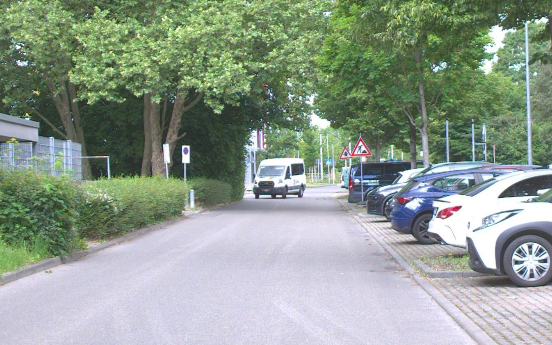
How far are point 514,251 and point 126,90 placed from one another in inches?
1494

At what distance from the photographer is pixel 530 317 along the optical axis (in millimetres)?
14341

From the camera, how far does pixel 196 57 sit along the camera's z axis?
53.7 m

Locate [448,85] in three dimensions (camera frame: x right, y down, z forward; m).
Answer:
(5.71, -2.87, 46.50)

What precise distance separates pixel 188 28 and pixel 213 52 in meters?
2.53

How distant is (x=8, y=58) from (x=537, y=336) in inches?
1844

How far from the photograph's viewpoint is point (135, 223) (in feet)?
106

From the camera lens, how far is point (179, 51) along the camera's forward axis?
53.2m

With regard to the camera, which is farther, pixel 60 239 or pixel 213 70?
pixel 213 70

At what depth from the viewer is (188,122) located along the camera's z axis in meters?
60.4

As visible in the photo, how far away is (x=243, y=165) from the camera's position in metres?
68.4

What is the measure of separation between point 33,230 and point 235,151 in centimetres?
4483

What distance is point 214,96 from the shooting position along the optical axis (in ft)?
202

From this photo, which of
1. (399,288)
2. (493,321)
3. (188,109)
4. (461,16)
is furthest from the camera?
(188,109)

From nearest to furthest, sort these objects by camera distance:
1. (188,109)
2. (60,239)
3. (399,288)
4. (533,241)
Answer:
1. (533,241)
2. (399,288)
3. (60,239)
4. (188,109)

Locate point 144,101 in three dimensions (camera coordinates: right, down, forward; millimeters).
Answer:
(-6033, -3207, 64701)

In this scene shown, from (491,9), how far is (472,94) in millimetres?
32988

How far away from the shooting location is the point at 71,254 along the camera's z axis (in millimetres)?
23826

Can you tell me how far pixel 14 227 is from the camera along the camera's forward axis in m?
23.2

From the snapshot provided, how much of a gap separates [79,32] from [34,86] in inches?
596

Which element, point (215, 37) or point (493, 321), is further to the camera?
point (215, 37)

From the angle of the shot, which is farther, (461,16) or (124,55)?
(124,55)

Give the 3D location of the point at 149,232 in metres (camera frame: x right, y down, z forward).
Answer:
(-3.07, 1.46, 34.18)
